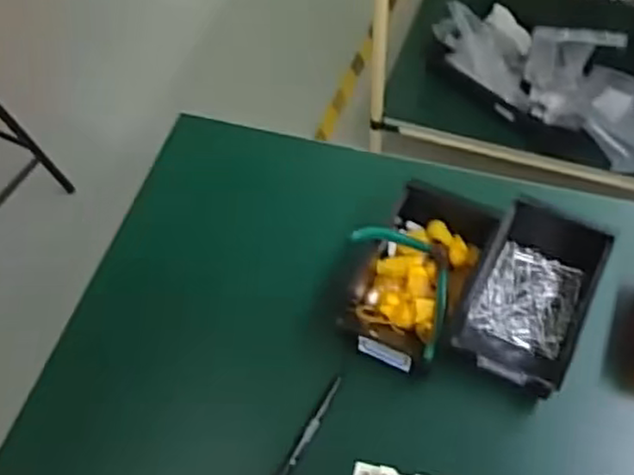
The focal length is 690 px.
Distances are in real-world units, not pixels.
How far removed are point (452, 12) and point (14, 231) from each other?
129.4 cm

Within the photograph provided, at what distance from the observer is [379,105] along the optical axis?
5.712 feet

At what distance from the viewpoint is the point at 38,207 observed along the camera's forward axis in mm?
1924

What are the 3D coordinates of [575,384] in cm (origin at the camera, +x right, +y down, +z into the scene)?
(25.5, 14.4, 66.5)

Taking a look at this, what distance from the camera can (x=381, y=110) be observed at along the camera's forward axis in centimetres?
174.9

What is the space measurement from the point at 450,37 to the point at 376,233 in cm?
127.9

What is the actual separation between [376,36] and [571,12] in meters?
0.759

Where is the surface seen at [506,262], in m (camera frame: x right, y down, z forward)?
(0.200, 0.027, 0.720)

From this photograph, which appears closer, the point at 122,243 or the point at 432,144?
the point at 122,243

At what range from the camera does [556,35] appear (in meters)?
1.565

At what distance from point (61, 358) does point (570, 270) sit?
53.5 cm

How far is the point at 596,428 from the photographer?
65.7cm

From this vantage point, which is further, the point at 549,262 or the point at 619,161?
the point at 619,161

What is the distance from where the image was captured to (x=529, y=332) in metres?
0.683

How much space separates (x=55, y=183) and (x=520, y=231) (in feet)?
4.752

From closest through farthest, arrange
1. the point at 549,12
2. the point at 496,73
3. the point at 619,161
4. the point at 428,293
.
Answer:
the point at 428,293
the point at 619,161
the point at 496,73
the point at 549,12

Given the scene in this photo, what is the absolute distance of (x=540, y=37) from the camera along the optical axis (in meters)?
1.593

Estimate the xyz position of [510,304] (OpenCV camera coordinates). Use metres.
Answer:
(0.200, 0.069, 0.701)

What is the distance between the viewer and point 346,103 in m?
1.996

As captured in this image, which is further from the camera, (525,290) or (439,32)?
(439,32)

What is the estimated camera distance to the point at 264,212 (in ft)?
2.739

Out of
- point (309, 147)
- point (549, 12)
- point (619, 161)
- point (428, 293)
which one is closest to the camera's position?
point (428, 293)

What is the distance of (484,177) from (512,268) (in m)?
0.103
